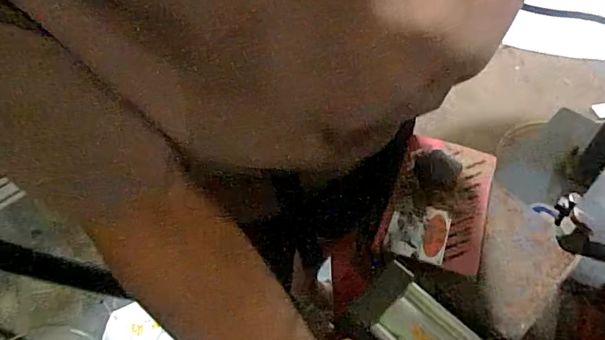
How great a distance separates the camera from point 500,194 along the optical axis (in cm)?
65.2

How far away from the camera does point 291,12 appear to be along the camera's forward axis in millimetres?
289

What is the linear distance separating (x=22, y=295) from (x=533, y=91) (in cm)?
203.7

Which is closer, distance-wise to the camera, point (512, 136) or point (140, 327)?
point (140, 327)

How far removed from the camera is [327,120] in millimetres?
400

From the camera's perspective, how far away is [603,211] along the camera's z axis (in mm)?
569

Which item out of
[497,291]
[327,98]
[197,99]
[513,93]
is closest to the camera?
[197,99]

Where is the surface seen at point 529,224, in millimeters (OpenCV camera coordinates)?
(311, 74, 630)

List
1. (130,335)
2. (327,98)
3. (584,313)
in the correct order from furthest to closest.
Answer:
(130,335) → (584,313) → (327,98)

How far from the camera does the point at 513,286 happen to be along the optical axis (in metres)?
0.582

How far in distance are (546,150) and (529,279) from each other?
22.03 inches

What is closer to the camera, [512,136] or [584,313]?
[584,313]

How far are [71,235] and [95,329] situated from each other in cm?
111.4

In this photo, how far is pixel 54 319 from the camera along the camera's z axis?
147.2cm

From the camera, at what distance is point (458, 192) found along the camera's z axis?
2.107 ft

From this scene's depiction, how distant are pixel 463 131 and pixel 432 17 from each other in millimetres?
1821

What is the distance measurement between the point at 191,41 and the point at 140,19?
0.032 meters

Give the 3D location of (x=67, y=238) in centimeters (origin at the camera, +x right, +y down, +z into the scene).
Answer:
(-24.7, 7.2, 48.2)

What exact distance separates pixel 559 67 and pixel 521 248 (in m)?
1.549

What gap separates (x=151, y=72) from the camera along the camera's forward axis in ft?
0.914

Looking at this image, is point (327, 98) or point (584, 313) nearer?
point (327, 98)

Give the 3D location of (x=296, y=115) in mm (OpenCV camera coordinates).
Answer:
(-5, -45, 382)

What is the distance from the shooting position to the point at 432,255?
57.5 cm
